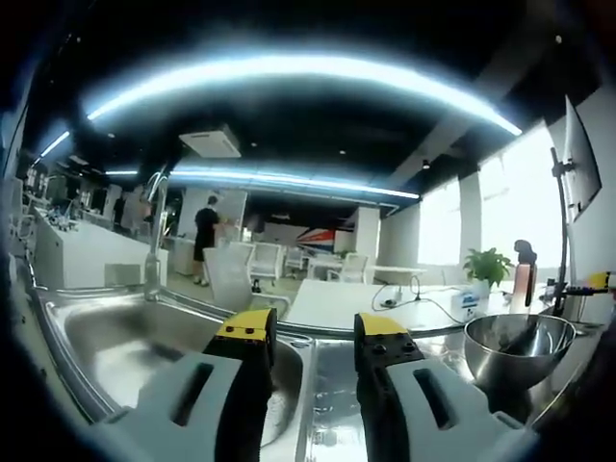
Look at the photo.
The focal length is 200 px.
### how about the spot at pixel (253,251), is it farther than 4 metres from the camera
no

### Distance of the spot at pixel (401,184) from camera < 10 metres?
yes

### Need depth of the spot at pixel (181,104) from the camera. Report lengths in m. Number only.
2.2

